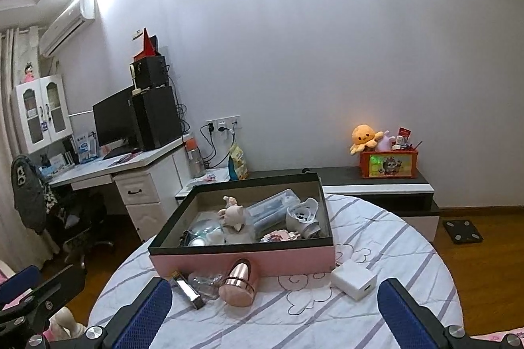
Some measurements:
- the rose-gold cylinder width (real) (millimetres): 41
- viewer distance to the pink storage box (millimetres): 319
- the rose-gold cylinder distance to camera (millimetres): 288
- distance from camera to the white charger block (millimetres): 290
